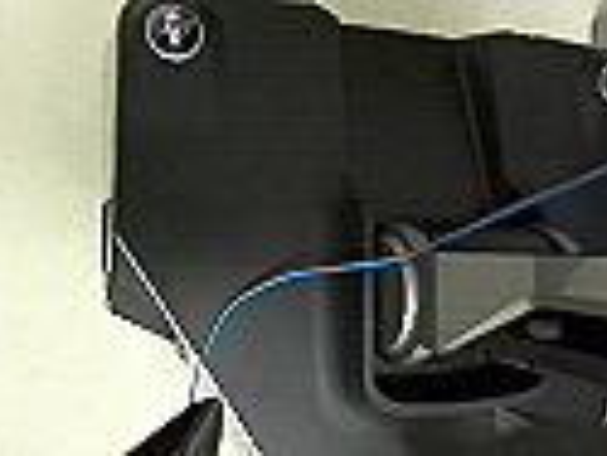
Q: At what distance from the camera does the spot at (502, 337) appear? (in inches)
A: Seen from the camera, the spot at (502, 337) lies at a depth of 12.1 in.
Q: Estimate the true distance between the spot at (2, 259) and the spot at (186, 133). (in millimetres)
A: In the real scene, the spot at (2, 259) and the spot at (186, 133) are separated by 405 mm, point to point.
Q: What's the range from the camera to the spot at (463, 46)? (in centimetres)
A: The spot at (463, 46) appears at a camera distance of 55.6 cm.
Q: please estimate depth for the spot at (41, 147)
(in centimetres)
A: Relative to the camera, the spot at (41, 147) sits at a depth of 62.9 cm.
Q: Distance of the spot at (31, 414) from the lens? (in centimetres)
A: Measured from the camera, the spot at (31, 414) is 61.0 cm away.
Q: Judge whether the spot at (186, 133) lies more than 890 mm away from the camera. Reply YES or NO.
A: NO
